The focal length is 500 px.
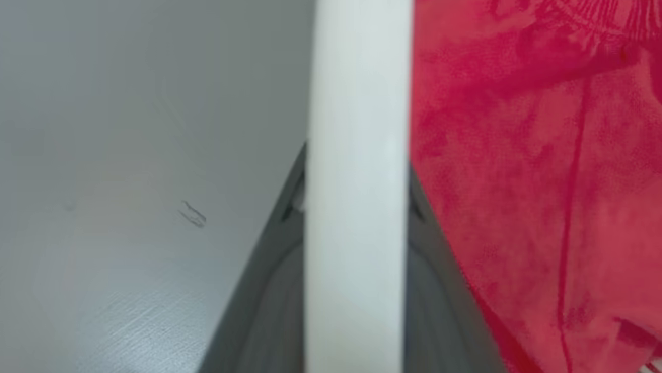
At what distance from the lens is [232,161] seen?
20.1 centimetres

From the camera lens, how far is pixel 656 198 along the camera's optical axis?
0.121 m

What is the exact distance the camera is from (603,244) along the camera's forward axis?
0.120 metres

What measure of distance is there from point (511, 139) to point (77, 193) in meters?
0.158

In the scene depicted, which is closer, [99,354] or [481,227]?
[481,227]

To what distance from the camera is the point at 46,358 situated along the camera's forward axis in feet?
0.654

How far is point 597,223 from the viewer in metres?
0.121

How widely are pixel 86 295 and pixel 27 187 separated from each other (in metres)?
0.047

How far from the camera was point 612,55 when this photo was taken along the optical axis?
5.61 inches

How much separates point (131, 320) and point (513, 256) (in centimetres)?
15.3

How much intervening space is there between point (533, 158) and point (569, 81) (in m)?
0.027

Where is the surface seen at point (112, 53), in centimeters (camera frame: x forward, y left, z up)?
(18.8, 8.5, 5.2)

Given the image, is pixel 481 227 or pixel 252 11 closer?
pixel 481 227

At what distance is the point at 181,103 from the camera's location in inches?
7.61

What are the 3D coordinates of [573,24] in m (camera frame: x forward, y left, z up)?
(0.141, -0.072, 0.048)

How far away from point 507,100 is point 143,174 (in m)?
0.136

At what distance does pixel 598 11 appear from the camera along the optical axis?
0.141 meters

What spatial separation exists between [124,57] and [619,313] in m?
0.183

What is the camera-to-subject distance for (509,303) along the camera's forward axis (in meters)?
0.128

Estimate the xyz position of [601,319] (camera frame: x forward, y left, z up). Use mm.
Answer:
(122, -65, -32)
